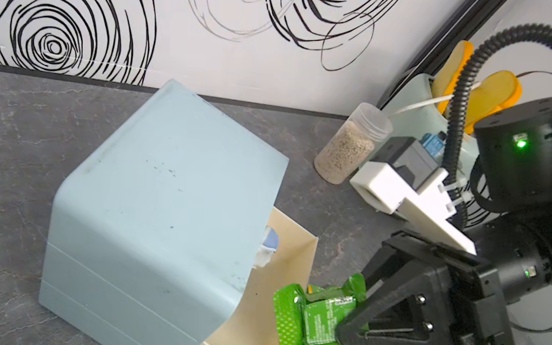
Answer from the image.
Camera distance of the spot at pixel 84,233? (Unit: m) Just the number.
0.206
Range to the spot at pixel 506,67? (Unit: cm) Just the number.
82.5
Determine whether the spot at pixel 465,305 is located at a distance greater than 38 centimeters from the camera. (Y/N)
N
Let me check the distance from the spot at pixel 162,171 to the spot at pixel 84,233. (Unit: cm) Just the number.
6.7
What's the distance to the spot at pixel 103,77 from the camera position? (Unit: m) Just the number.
0.559
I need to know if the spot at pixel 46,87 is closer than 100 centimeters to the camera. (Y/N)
Y
